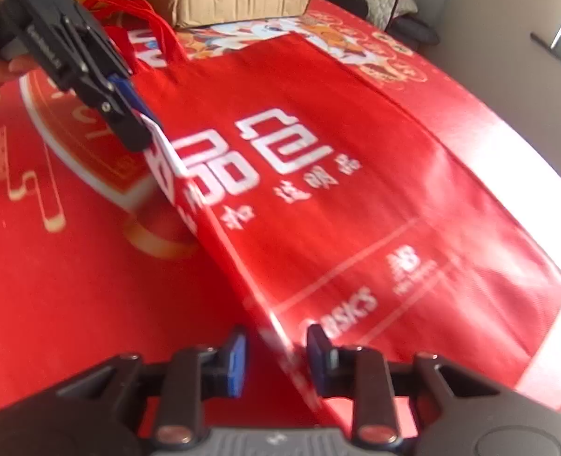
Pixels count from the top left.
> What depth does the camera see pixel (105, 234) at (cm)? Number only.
18.7
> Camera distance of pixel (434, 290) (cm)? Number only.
17.9
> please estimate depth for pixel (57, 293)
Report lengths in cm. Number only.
15.6
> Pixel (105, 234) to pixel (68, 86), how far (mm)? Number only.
92
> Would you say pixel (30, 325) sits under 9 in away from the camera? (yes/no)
Yes.
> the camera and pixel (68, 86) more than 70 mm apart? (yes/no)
Yes.
